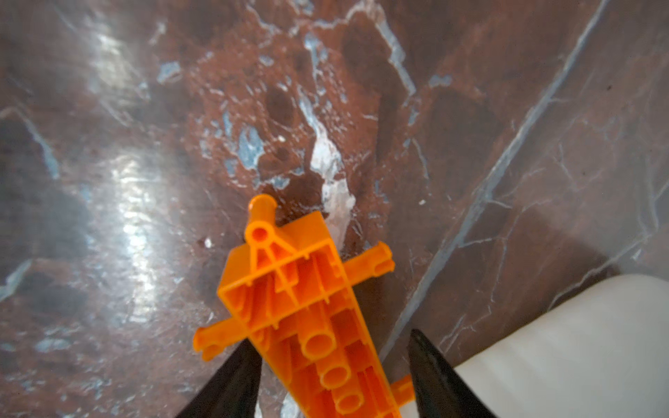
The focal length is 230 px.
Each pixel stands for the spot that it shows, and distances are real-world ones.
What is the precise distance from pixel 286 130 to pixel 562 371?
0.149m

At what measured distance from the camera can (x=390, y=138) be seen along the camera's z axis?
80mm

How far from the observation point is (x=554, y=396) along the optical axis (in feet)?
0.318

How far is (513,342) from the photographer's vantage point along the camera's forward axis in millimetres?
123

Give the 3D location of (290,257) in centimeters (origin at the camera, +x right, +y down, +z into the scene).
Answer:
(-1.1, 1.2, 6.0)

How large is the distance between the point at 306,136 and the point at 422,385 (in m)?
0.081

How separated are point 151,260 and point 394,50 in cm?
9.8

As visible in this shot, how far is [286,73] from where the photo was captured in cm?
6.7

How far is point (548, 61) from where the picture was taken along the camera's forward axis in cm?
8.4

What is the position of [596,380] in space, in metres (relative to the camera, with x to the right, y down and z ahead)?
(0.107, 0.066, 0.096)

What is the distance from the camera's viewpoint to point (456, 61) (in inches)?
3.01

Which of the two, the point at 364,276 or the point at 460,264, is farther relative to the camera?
the point at 460,264

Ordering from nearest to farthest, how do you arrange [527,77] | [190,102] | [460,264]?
[190,102] → [527,77] → [460,264]

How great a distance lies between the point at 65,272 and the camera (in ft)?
0.234

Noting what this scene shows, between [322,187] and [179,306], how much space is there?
2.54 inches

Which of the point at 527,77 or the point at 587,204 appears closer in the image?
the point at 527,77

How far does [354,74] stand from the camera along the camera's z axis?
71 mm
